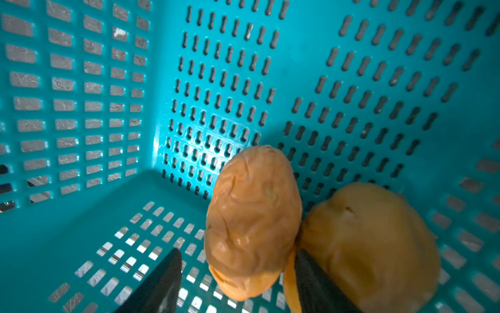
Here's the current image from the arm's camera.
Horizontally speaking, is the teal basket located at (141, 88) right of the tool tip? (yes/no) No
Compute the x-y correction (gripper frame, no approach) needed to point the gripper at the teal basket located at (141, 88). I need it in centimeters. Left 7.5 centimetres; up 7.2 centimetres
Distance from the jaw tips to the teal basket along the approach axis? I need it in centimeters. 7.4 centimetres
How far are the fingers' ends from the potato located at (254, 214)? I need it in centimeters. 2.4 centimetres
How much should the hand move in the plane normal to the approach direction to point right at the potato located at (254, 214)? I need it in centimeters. Right 0.6 centimetres; up 2.2 centimetres
